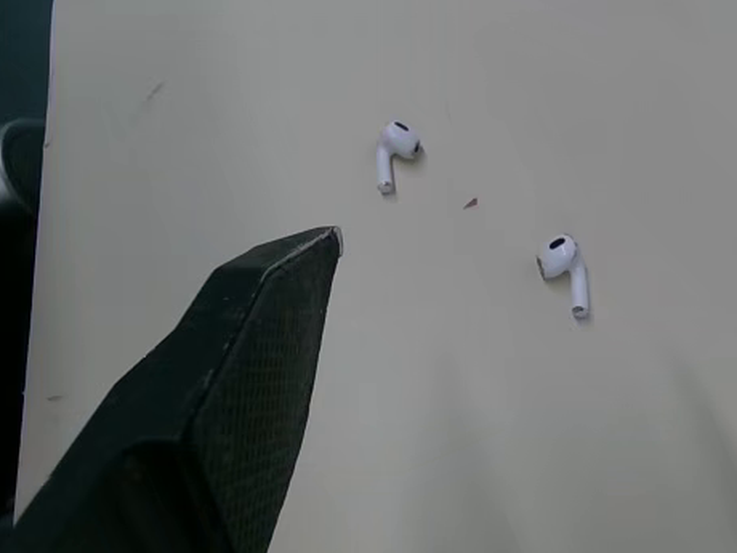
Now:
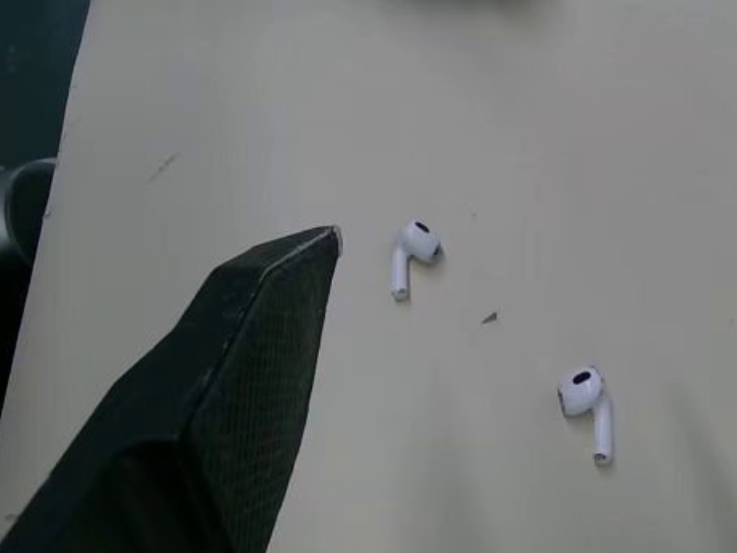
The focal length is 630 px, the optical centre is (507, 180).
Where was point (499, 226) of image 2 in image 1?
[473, 123]
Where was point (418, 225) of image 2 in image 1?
[398, 124]
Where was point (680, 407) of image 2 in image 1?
[648, 265]
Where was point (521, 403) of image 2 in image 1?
[504, 272]
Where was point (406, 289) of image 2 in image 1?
[391, 183]
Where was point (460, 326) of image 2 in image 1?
[444, 211]
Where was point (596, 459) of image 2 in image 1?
[575, 311]
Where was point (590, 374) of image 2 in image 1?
[565, 240]
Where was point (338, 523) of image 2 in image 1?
[347, 381]
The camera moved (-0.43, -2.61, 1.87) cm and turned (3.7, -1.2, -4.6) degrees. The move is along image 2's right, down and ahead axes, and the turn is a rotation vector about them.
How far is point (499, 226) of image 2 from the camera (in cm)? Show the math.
In image 1: (473, 123)
Lens distortion: small
With the camera's turn undone = (473, 123) rotated by (-3.7, 1.2, 4.6) degrees = (489, 162)
Disparity in y = 162 - 226 = -64 px
Pixels from centre = 162 - 180 = -18 px
Depth = (focal length * move down - pixels from centre * move ahead) / disparity = (630 * (-2.61) - (-18) * 1.87) / (-64) = (-1644.3 - (-33.66)) / (-64) = -1610.64 / (-64) = 25.2 cm
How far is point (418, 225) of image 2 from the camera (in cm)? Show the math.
In image 1: (398, 124)
Lens distortion: small
With the camera's turn undone = (398, 124) rotated by (-3.7, 1.2, 4.6) degrees = (415, 157)
Disparity in y = 157 - 225 = -68 px
Pixels from centre = 157 - 180 = -23 px
Depth = (focal length * move down - pixels from centre * move ahead) / disparity = (630 * (-2.61) - (-23) * 1.87) / (-68) = (-1644.3 - (-43.01)) / (-68) = -1601.29 / (-68) = 23.5 cm
